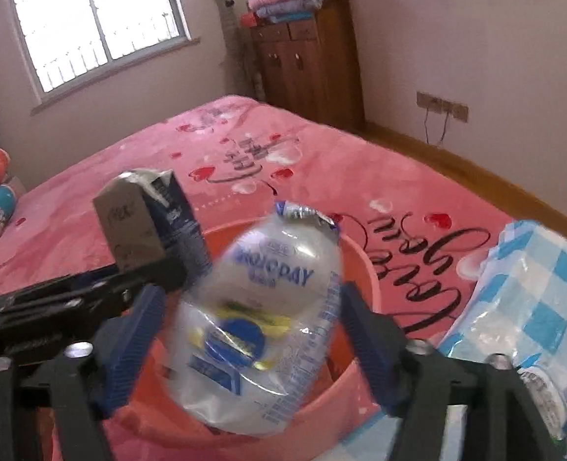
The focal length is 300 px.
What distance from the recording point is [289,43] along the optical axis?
5.782 ft

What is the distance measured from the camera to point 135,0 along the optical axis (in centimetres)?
176.5

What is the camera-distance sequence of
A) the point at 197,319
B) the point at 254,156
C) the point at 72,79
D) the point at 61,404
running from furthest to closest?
1. the point at 72,79
2. the point at 254,156
3. the point at 197,319
4. the point at 61,404

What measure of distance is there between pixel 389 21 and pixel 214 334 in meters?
1.82

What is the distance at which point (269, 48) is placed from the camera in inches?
78.09

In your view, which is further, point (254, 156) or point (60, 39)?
point (60, 39)

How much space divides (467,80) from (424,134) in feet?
1.57

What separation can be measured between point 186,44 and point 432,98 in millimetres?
1956

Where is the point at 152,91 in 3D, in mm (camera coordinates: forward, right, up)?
(2155, -1073, 1152)

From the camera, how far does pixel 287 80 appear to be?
80.20 inches

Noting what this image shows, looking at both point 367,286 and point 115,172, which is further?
point 115,172

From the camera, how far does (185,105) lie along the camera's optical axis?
7.718 feet

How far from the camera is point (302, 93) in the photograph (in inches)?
77.40

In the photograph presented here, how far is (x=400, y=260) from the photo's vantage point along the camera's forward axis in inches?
19.87

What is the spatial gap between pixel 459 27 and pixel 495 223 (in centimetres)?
111.5

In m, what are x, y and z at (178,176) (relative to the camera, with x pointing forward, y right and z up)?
(0.888, -0.323, 0.166)

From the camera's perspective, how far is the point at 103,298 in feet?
0.36

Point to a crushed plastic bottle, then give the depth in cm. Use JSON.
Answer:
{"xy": [257, 327], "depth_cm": 10.0}
